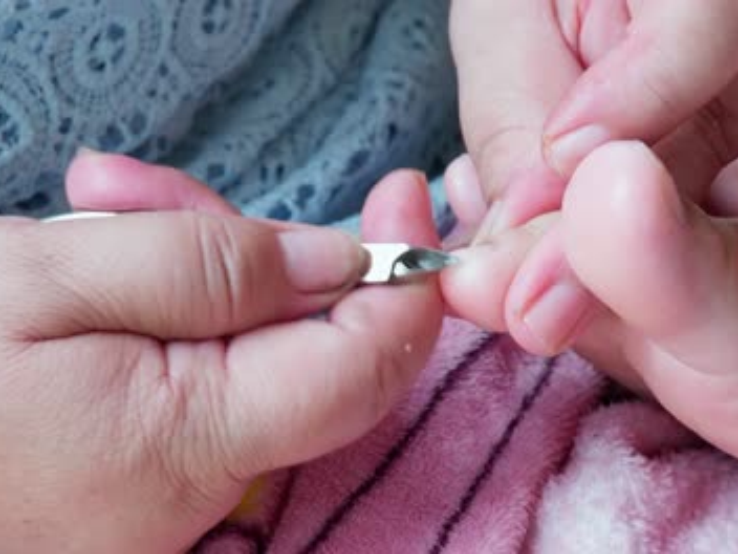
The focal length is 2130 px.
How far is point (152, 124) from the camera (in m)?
0.61
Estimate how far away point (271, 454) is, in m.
0.49
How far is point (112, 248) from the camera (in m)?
0.48
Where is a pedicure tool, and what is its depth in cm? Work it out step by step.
Pixel: (380, 254)
Endpoints: (45, 221), (451, 263)
Size in the image = √((451 - 45)² + (263 - 221)²) = 408 px
Actual size ≈ 9.5 cm
Depth = focal length · actual size / size in the image = 2130 · 9.5 / 408 = 49.6 cm
